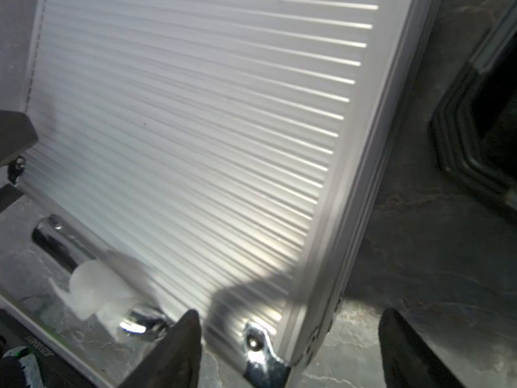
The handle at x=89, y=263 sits 9.1 cm from the gripper's fingertips.
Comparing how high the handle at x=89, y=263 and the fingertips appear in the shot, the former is higher.
